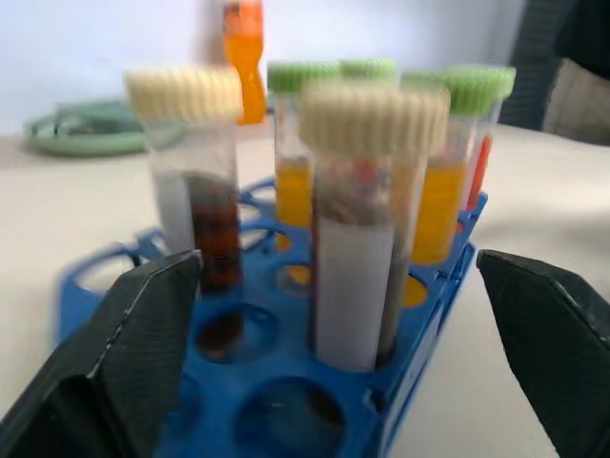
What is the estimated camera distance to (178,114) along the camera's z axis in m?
0.106

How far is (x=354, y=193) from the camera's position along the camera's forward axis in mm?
85

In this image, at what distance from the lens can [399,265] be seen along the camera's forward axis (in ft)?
0.322

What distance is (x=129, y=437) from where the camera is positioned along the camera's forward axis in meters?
0.061

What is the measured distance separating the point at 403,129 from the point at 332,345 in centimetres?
6.2

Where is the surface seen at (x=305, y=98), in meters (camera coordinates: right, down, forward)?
(0.000, -0.028, 0.081)

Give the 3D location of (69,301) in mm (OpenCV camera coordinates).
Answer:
(-84, 25, 133)

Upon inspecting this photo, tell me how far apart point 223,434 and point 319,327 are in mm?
36

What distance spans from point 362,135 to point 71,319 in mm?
113

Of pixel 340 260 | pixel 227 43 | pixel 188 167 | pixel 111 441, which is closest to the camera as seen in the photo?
pixel 111 441

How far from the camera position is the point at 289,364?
0.109 m

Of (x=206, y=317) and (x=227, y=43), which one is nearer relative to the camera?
(x=206, y=317)

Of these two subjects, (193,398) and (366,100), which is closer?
(366,100)

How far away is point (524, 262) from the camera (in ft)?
0.274

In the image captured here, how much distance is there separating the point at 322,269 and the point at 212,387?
44 mm

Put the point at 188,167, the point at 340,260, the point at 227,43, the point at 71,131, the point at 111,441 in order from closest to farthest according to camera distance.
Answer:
the point at 111,441 < the point at 340,260 < the point at 188,167 < the point at 71,131 < the point at 227,43

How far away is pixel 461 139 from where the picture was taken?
141 millimetres

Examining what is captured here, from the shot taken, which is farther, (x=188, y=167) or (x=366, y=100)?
(x=188, y=167)

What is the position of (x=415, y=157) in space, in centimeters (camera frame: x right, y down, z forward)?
(2.4, -1.6, 8.1)

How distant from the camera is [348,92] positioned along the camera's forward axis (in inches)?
3.00

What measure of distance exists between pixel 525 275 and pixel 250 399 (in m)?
0.073

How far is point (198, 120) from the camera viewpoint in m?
0.109

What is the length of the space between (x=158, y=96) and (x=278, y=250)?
3.63 inches
